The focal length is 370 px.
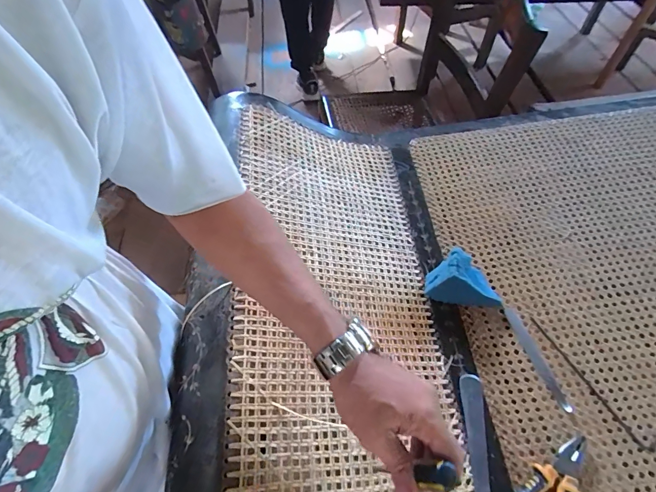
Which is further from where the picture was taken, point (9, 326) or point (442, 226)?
point (442, 226)

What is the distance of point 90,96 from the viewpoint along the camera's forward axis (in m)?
0.18

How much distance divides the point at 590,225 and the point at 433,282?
0.30m

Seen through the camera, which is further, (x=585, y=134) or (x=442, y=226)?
(x=585, y=134)

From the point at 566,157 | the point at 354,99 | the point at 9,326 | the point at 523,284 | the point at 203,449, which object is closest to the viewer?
the point at 9,326

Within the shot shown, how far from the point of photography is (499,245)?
627 millimetres

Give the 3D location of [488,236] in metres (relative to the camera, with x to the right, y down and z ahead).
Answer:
(0.274, -0.016, 0.638)

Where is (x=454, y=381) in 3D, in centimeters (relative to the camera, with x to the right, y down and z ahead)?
(17.7, 19.0, 51.8)

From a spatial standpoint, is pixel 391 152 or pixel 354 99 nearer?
pixel 391 152

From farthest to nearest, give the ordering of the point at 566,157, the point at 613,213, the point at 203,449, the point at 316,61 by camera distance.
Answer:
the point at 316,61, the point at 566,157, the point at 613,213, the point at 203,449

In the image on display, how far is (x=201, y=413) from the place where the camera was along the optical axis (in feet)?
1.28

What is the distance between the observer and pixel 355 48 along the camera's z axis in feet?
8.13

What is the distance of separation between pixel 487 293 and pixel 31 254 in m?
0.55

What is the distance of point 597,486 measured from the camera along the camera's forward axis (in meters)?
0.44

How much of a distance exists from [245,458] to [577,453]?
0.40 metres

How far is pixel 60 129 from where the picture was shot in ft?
0.56

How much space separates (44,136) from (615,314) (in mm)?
691

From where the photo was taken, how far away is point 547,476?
1.438ft

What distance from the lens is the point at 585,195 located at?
0.67 metres

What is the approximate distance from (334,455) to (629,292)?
1.643 ft

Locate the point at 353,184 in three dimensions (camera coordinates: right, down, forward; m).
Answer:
(0.045, -0.110, 0.671)

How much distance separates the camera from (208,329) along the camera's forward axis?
439 mm

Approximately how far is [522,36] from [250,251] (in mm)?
911
